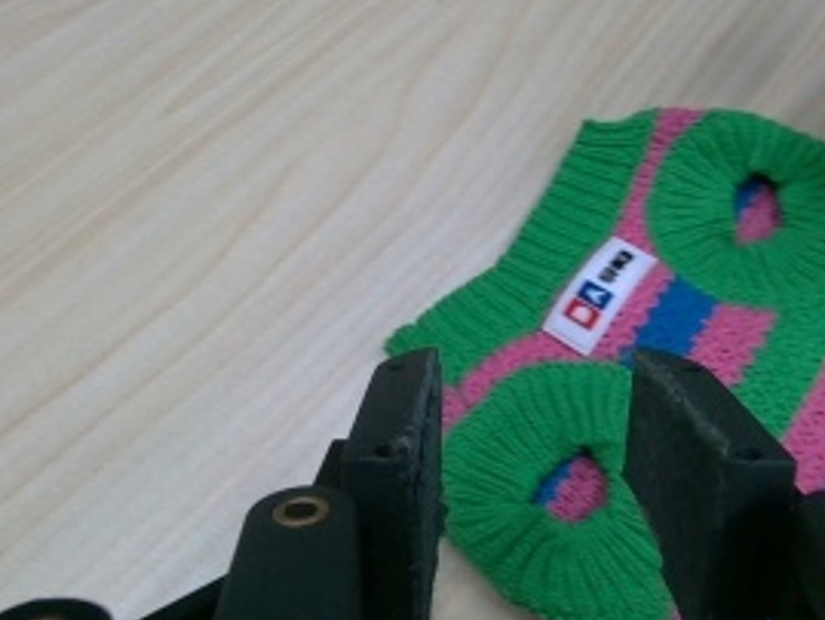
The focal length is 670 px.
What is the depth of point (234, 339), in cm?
17.9
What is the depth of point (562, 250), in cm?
18.9
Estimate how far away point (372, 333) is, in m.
0.181
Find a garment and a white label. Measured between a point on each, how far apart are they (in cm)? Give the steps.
Garment: at (719, 247), depth ≈ 19.1 cm
White label: at (602, 286), depth ≈ 18.3 cm
Gap across the image ≈ 3.7 cm
Depth gap = 19.1 - 18.3 = 0.8 cm
Straight-line distance = sqrt(gap across the image^2 + depth gap^2) = sqrt(3.7^2 + 0.8^2) = 3.8 cm
